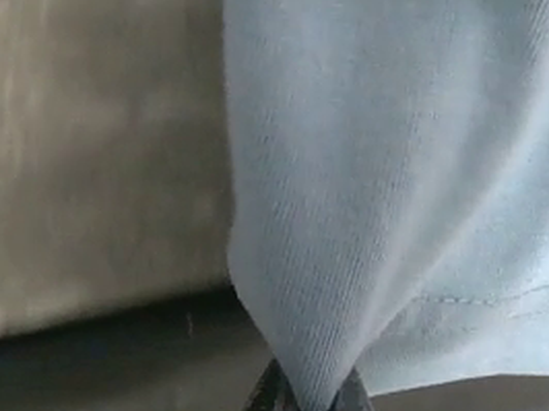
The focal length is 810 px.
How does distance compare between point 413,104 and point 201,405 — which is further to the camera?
point 201,405

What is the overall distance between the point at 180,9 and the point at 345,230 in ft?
0.128

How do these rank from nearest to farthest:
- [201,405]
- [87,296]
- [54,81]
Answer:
[54,81], [87,296], [201,405]

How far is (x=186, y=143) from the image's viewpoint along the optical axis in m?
0.131

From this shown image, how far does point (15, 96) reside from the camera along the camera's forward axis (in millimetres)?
116

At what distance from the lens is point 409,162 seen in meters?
0.119

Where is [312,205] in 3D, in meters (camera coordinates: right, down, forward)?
(0.006, 0.000, 0.117)

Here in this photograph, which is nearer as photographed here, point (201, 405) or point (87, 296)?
point (87, 296)

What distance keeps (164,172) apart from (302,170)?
26mm

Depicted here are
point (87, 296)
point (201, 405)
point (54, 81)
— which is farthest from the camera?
point (201, 405)

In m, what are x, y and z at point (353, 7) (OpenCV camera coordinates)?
(0.011, -0.028, 0.116)

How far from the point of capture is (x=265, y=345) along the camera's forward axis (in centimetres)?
16.1

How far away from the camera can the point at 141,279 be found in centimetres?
14.2

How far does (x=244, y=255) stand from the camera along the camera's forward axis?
0.125 metres

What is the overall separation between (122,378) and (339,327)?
0.167 feet

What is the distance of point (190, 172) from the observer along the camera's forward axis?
134mm

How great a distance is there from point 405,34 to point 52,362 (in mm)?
81

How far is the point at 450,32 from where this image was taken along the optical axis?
117 millimetres

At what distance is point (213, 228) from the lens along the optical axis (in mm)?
142

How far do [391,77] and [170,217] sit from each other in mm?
45

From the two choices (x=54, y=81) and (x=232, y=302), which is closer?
(x=54, y=81)

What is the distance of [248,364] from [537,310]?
0.061 m

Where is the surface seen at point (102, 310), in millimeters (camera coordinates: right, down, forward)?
(-30, 18, 142)
